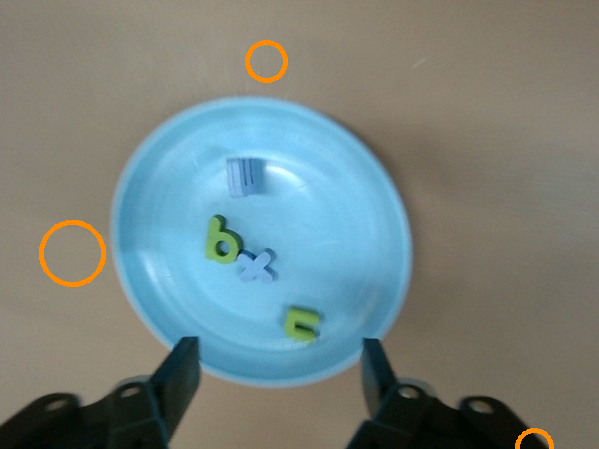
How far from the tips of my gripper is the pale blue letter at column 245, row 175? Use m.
0.123
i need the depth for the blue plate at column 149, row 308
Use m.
0.262
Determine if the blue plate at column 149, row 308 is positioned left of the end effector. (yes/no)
yes
